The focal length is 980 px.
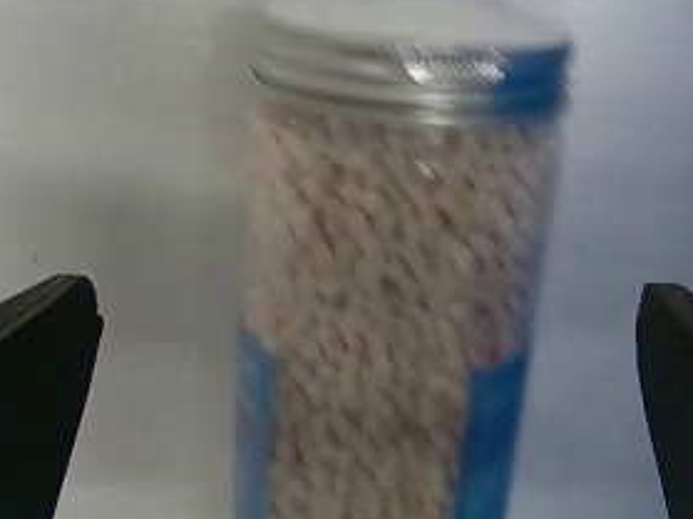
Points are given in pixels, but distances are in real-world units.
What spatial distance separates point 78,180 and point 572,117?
0.109 metres

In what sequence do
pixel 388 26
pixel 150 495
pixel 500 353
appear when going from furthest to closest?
1. pixel 150 495
2. pixel 388 26
3. pixel 500 353

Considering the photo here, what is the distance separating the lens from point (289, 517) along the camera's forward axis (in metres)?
0.189

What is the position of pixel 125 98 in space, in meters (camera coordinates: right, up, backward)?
(-0.047, 0.035, -0.208)

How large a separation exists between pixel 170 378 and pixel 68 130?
0.209 feet

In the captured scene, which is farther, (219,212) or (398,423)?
(219,212)

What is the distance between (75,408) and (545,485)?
0.143 metres

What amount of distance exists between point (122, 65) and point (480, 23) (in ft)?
0.248

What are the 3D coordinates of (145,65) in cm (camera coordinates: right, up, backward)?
(-4.2, 4.1, -20.6)

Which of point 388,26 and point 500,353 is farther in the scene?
point 388,26

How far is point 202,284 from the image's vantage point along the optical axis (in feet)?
0.742

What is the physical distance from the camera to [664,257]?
8.91 inches

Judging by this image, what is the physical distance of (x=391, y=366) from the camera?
0.172m

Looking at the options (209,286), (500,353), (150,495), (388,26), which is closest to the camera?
(500,353)

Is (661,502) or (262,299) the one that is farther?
(661,502)

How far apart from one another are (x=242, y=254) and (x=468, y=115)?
83 millimetres

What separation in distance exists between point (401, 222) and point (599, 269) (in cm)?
8.2

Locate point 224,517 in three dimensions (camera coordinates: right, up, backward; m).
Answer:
(-0.030, -0.065, -0.252)

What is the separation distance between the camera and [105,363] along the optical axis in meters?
0.234

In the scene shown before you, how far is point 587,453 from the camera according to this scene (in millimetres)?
248

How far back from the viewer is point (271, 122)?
0.169 m

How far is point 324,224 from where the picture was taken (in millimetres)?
167

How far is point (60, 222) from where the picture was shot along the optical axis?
219mm
